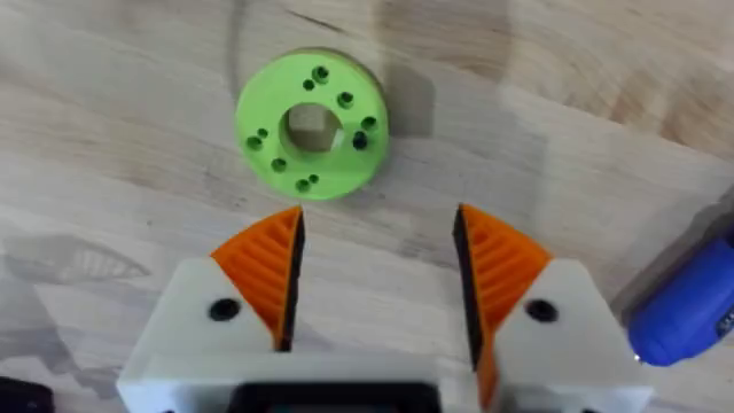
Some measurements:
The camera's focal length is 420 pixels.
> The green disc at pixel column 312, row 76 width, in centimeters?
approximately 8.6 cm
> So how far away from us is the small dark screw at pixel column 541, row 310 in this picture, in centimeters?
approximately 11.8 cm
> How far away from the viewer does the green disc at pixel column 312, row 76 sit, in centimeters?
approximately 22.8 cm
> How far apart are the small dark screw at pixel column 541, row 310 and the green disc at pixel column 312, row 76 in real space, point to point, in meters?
approximately 0.168 m
